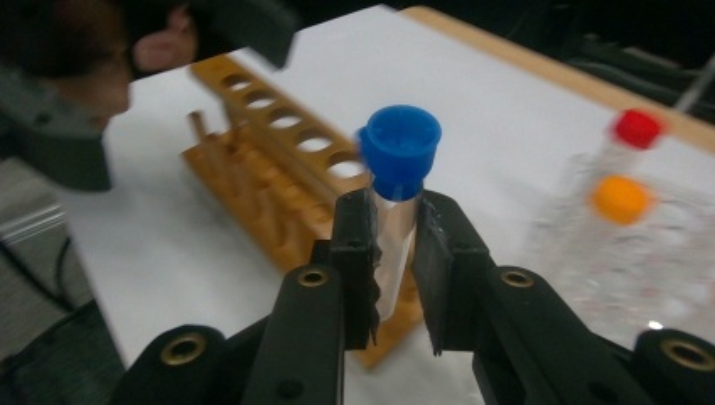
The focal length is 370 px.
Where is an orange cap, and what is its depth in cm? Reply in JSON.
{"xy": [621, 198], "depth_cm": 15.0}
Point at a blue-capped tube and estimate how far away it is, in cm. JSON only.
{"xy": [400, 134], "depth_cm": 6.8}
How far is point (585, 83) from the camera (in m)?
0.48
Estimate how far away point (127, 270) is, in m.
0.26
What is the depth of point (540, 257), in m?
0.27
